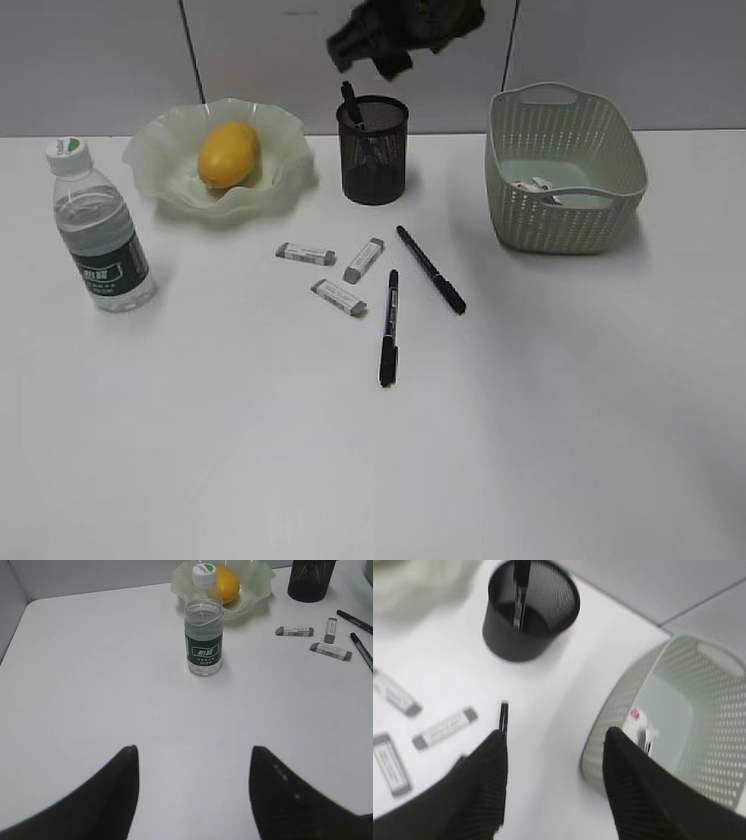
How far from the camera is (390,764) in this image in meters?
0.27

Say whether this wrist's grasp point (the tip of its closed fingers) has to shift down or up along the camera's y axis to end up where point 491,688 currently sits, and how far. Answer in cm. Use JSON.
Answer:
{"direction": "up", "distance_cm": 2.6}

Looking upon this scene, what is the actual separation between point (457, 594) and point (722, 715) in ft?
1.15

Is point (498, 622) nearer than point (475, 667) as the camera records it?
Yes

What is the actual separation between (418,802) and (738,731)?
0.36 meters

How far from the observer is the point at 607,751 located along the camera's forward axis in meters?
0.11

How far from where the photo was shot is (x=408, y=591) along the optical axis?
0.30 m

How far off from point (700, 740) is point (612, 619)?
19.4cm

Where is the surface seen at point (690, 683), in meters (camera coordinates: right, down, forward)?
(0.171, -0.008, 0.378)

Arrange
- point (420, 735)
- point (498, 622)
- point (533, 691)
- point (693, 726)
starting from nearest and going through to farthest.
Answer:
point (498, 622)
point (420, 735)
point (533, 691)
point (693, 726)

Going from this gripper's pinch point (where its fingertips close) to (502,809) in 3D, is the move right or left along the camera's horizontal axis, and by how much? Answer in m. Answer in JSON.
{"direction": "left", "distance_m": 0.021}

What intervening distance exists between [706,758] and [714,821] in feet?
1.06

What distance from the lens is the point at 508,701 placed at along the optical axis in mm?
319

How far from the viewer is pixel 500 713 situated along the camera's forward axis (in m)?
0.31

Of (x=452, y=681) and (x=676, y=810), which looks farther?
(x=452, y=681)

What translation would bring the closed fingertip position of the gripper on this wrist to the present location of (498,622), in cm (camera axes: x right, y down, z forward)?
(-5.5, -8.6, 13.8)

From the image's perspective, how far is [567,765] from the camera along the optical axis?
0.33 m

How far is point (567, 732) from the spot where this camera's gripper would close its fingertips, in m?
0.21

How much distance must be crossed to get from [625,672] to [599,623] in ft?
0.24

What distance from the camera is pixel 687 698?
1.302 ft

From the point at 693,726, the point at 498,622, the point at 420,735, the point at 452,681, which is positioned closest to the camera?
the point at 498,622

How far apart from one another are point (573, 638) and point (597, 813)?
210 mm

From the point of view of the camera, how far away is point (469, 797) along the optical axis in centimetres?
7.1

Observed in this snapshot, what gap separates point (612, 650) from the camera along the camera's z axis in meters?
0.38

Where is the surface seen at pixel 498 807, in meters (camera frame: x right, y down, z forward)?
(-0.022, 0.042, 0.103)

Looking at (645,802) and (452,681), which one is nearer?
(645,802)

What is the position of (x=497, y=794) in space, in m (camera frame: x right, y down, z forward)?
(-0.022, 0.036, 0.100)
